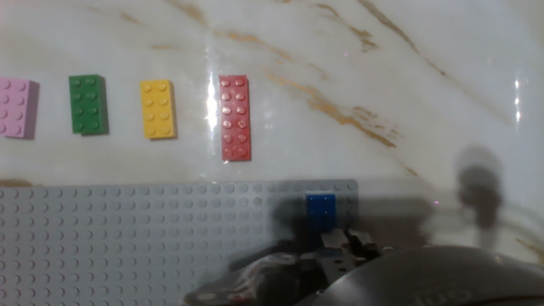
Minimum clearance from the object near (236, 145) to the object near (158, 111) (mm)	25
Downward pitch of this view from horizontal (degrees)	88
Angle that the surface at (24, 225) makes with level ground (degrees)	2
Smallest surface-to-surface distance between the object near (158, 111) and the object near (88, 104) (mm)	20
